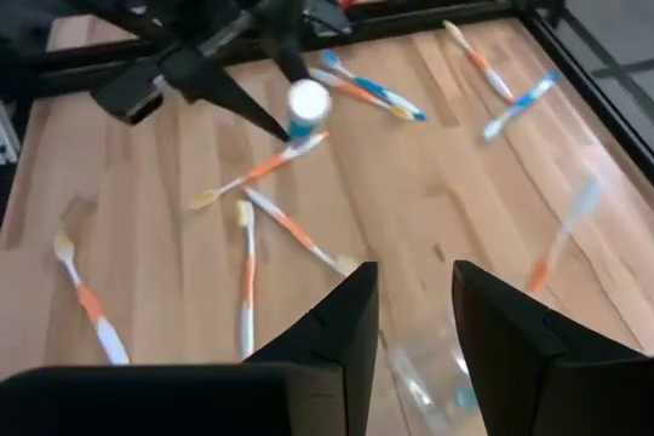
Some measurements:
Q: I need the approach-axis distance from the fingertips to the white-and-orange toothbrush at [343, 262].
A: Around 10.4 inches forward.
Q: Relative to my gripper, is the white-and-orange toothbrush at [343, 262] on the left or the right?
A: Left.
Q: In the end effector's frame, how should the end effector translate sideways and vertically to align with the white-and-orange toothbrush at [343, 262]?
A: Shift 2.1 inches left and 5.1 inches down.
